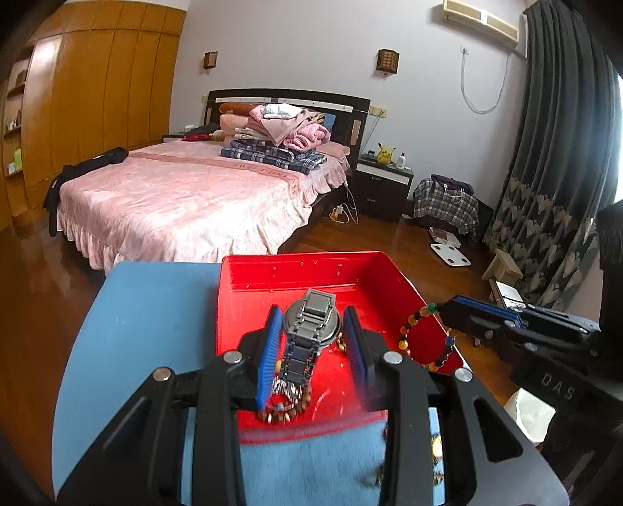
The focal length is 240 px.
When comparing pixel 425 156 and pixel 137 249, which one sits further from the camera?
pixel 425 156

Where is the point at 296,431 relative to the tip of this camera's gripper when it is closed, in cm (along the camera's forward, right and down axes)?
(3.1, -1.4, 11.3)

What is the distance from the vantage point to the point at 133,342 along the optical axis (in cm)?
22.8

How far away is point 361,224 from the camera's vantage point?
6.198 ft

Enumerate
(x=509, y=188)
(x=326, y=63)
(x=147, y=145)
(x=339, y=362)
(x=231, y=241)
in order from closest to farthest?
1. (x=339, y=362)
2. (x=231, y=241)
3. (x=509, y=188)
4. (x=326, y=63)
5. (x=147, y=145)

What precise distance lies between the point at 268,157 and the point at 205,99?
2.14 metres

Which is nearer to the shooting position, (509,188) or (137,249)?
(137,249)

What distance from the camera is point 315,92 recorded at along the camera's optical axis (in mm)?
1968

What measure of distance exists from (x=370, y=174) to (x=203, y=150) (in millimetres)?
1315

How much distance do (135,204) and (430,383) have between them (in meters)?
0.87

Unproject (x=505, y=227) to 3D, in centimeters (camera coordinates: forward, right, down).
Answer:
(151.9, 160.1, -23.7)

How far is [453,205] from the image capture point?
182.1 centimetres

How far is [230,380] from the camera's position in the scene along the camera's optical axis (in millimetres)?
68

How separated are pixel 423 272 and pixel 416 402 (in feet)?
5.07

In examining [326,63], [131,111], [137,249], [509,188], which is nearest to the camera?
[137,249]

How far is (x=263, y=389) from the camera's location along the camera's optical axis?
69 millimetres

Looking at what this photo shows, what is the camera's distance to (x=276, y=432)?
0.15 metres

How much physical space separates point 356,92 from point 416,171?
971 millimetres

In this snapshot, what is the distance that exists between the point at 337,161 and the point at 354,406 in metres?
1.87

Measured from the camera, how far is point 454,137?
1.77 m

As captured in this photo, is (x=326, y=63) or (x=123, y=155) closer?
(x=123, y=155)

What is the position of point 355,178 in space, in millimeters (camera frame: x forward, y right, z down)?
(1913, 353, -648)

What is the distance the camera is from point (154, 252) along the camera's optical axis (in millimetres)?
542

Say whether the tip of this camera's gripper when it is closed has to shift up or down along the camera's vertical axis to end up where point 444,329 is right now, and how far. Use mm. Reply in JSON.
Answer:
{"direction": "down", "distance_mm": 52}

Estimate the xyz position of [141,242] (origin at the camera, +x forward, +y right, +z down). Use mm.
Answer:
(545, -481, -37)

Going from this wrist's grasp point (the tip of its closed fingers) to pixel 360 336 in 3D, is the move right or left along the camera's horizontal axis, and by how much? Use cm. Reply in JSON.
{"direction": "right", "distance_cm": 1.9}

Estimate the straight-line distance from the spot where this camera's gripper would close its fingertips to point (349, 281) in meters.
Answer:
0.27
